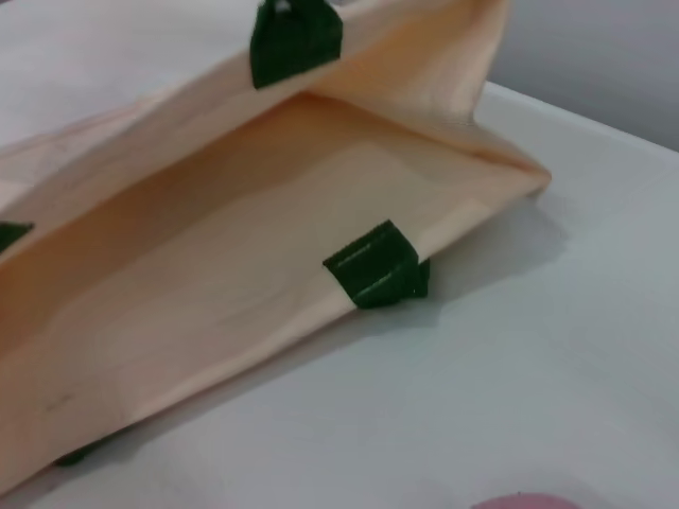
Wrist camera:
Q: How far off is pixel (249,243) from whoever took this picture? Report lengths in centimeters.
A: The depth is 34 centimeters.
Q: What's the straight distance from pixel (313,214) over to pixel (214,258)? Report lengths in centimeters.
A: I get 6 centimeters.
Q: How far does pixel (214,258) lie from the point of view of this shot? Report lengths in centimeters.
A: The depth is 33 centimeters.
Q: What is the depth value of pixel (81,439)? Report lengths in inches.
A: It's 11 inches away.
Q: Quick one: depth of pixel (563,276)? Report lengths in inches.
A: Maybe 13 inches.
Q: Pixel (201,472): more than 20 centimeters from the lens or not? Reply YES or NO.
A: YES
